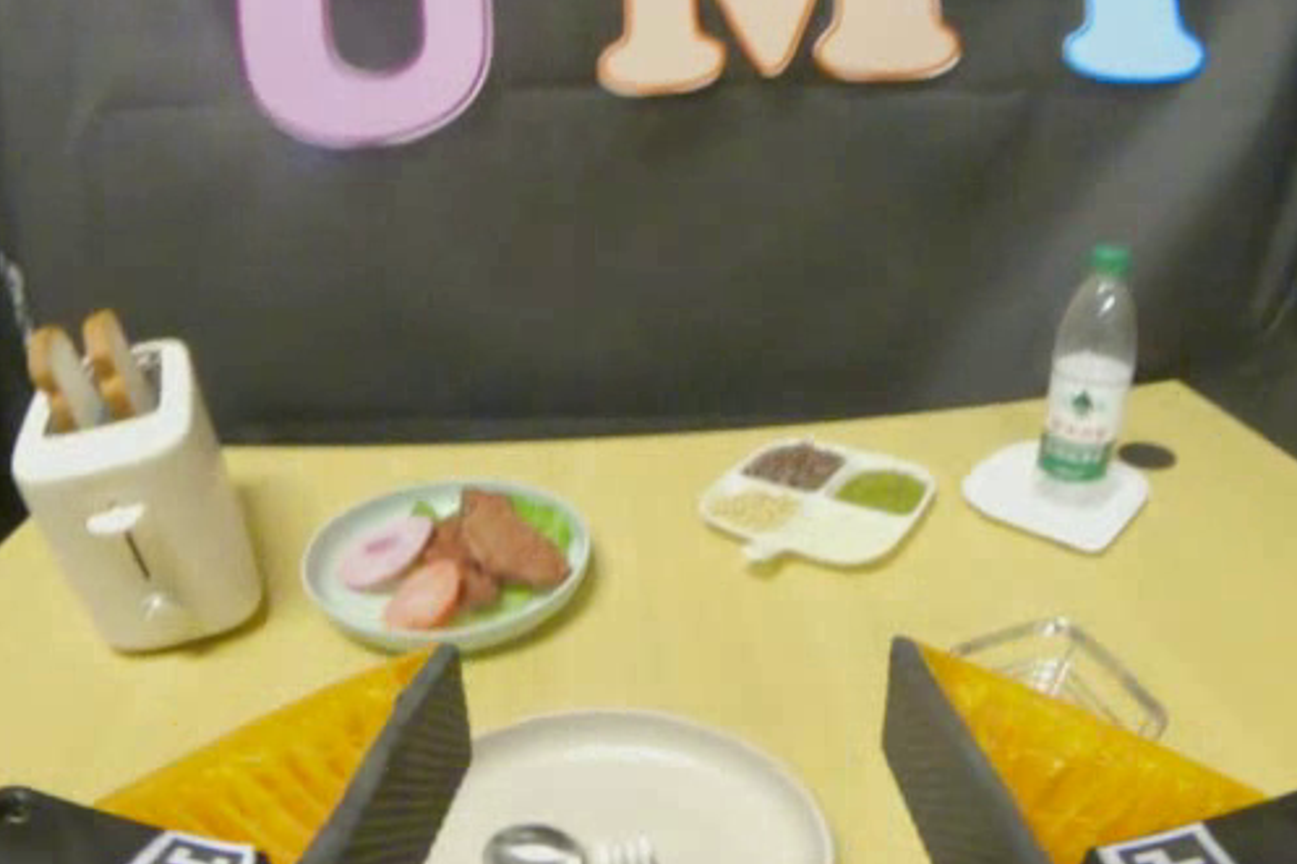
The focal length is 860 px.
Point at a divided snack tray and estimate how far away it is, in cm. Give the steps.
Pixel: (823, 499)
Opposite edges: (704, 493), (928, 507)
Span in the image = √((928 − 704)² + (507 − 493)²) = 224 px
True span ≈ 18.0 cm
Distance from the camera = focal length × true span / span in the image = 860 × 18.0 / 224 = 69.1 cm
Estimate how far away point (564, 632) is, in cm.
51.0
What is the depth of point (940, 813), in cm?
9.8
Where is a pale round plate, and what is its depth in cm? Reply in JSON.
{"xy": [604, 773], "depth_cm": 37.1}
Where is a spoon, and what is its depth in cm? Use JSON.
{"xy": [533, 857], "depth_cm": 30.8}
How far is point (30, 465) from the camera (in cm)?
39.6
